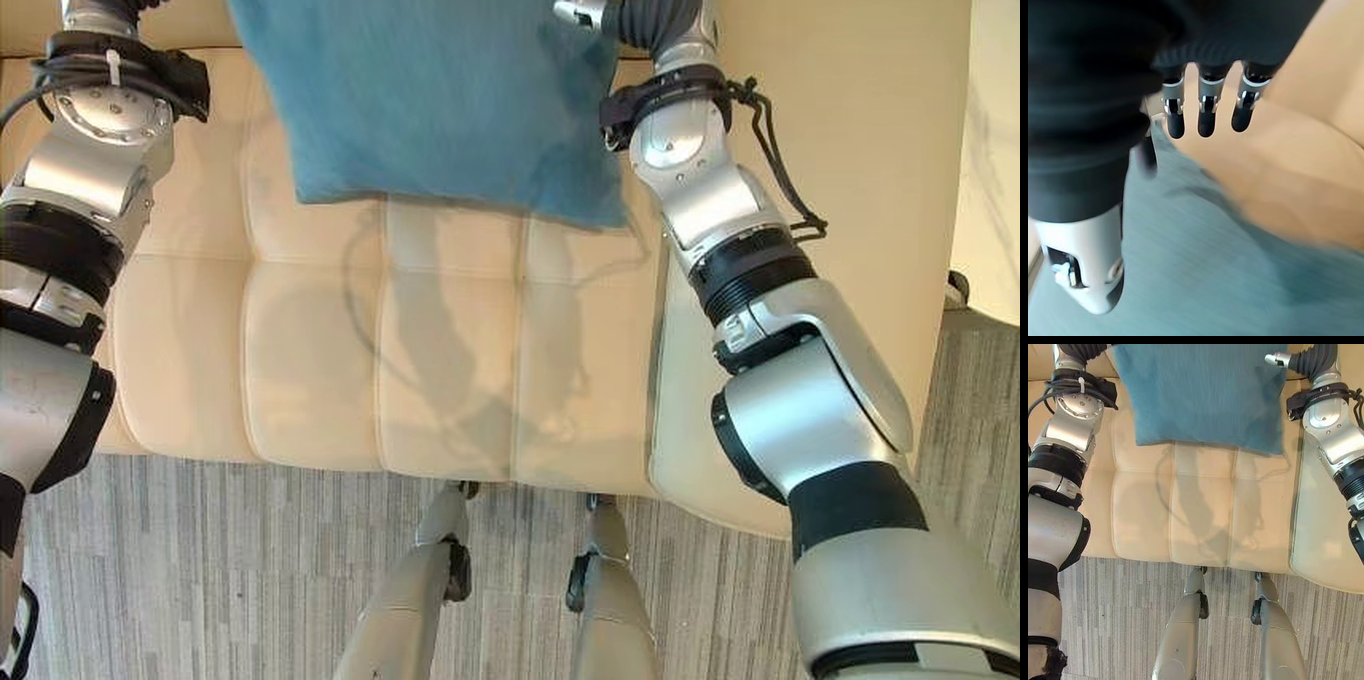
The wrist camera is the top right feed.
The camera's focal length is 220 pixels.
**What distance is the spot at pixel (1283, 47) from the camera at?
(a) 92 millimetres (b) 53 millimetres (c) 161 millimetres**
(a)

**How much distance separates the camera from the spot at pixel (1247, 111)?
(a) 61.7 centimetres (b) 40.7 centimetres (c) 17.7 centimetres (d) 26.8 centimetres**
(c)

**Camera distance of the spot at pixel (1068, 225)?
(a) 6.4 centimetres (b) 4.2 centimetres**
(a)

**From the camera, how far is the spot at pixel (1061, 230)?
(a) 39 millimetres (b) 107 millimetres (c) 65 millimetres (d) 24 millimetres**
(c)

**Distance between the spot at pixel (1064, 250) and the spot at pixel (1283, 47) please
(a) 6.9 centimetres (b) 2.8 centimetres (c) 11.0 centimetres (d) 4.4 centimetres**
(c)

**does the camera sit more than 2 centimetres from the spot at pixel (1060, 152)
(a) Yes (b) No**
(a)

